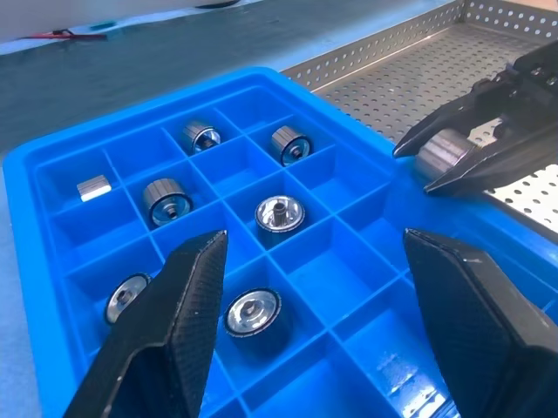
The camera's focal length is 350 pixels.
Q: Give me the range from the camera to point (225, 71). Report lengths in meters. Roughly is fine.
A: The distance between the lens and point (225, 71) is 0.44 m.
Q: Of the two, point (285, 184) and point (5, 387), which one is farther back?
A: Between point (5, 387) and point (285, 184), the one that lies farther from the camera is point (285, 184).
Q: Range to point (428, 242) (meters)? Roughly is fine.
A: Seen from the camera, point (428, 242) lies at a depth of 0.09 m.
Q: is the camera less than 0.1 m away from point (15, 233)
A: No.
